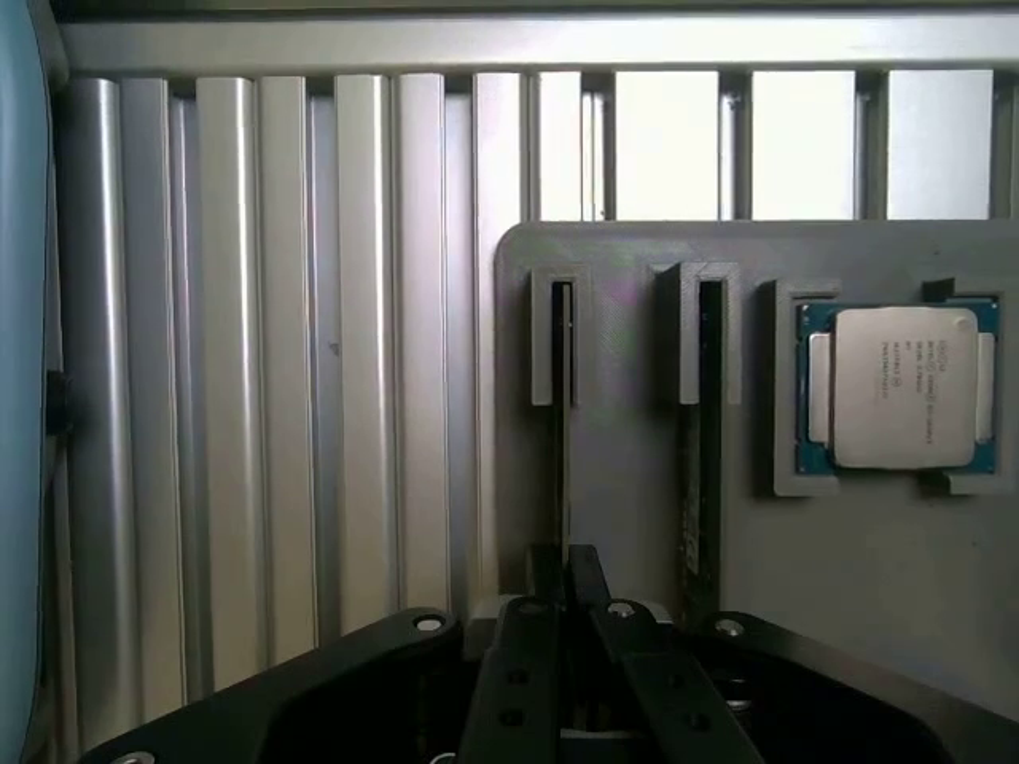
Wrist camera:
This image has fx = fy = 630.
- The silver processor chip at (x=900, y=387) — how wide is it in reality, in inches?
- 1.5 in
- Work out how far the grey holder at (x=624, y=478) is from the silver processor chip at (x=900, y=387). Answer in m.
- 0.076 m
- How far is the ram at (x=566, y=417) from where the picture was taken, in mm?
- 164 mm
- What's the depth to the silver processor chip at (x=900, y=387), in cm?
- 16.3 cm
